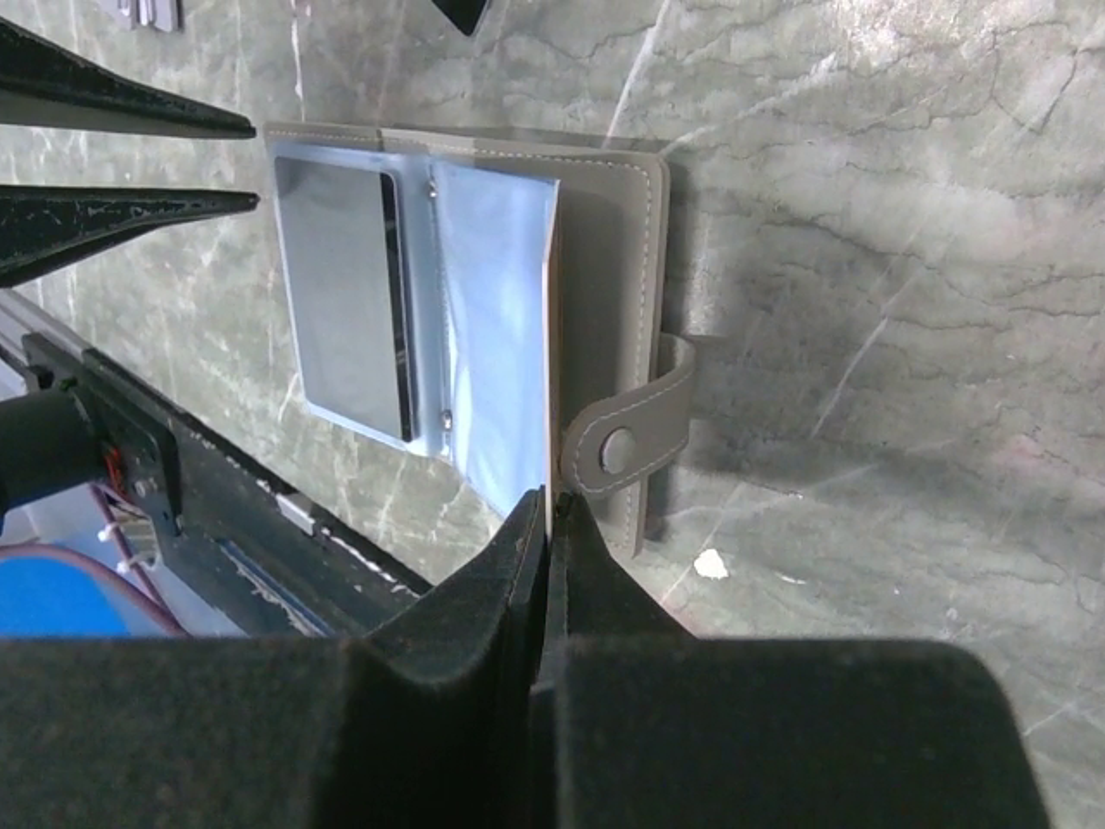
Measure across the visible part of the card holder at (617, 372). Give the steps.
Real size ≈ 9.7 cm
Edge pixels: (458, 467), (492, 140)
Size in pixels = sqrt((492 - 458)^2 + (467 - 140)^2) = 329 px
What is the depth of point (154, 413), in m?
0.416
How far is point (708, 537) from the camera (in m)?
0.195
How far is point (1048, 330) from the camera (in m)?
0.130
